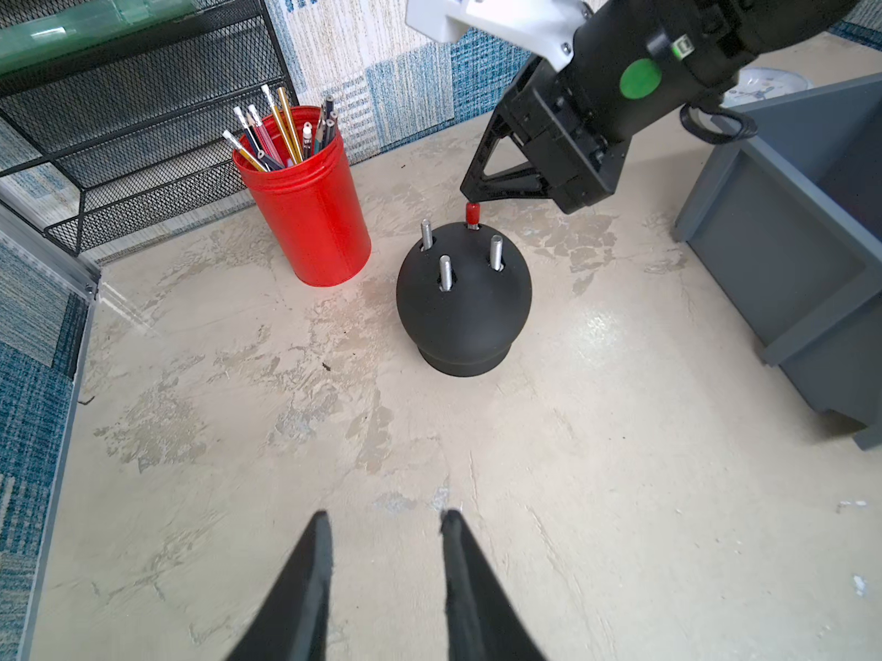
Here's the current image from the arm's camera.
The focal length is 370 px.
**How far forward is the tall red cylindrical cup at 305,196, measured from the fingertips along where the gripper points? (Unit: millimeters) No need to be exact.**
300 millimeters

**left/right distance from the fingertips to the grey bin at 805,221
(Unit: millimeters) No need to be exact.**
right: 297 millimeters

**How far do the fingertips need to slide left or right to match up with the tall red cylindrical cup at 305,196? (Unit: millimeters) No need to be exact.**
left: 79 millimeters

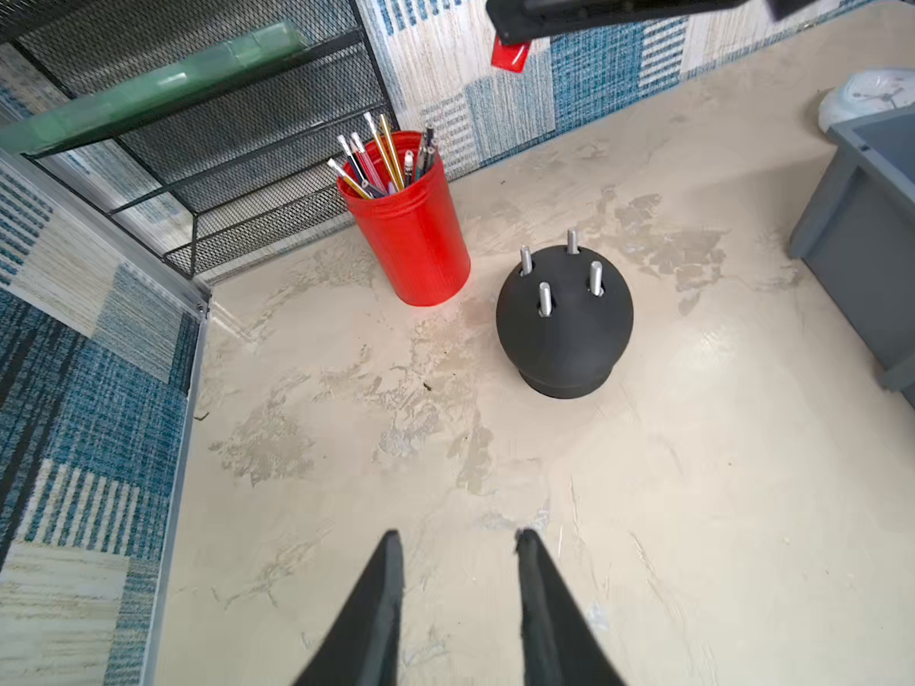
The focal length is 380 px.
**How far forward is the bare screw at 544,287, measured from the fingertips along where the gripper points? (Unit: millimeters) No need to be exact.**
199 millimeters

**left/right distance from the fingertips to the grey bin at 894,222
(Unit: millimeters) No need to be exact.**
right: 317 millimeters

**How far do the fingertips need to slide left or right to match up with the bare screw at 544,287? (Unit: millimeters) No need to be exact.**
right: 58 millimeters

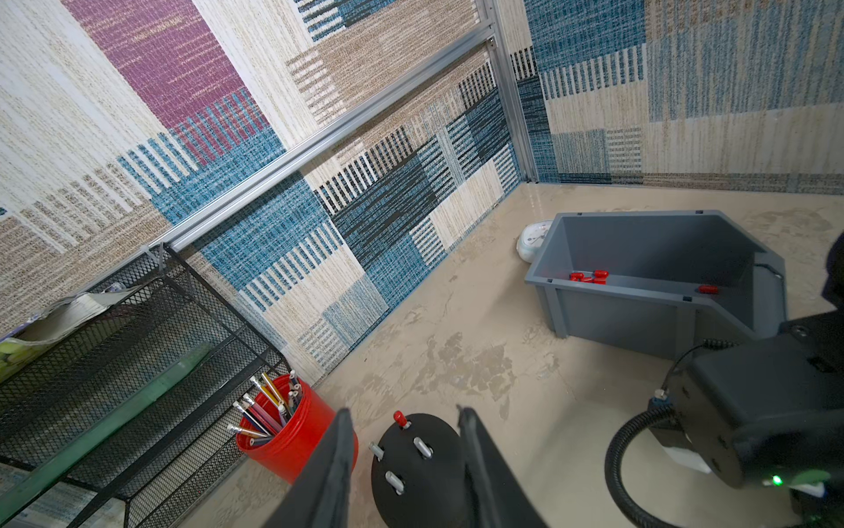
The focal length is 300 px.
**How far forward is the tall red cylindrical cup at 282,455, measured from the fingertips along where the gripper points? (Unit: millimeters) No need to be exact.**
169 millimeters

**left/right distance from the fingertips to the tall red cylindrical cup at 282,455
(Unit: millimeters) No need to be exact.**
left: 161 millimeters

